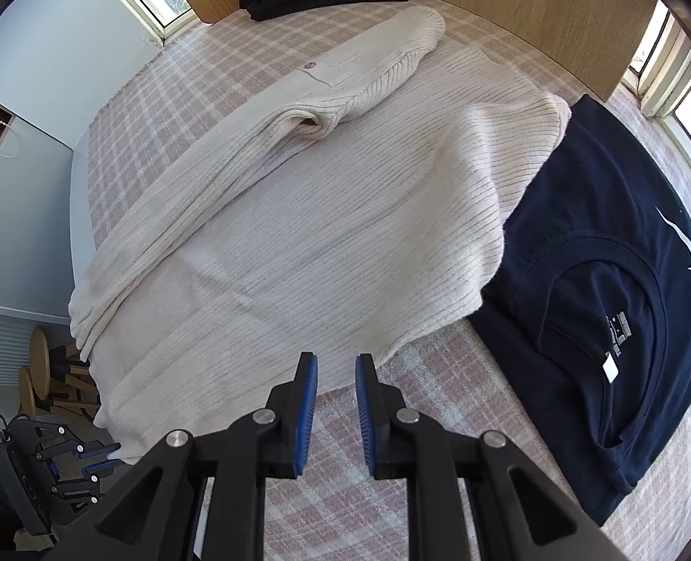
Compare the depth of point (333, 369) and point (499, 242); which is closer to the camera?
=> point (499, 242)
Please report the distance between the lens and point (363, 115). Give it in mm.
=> 231 millimeters
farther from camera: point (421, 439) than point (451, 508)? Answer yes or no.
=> yes
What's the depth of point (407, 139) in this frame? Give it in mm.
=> 216 millimeters
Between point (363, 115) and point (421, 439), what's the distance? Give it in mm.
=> 253 millimeters
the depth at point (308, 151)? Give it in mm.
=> 227 millimeters
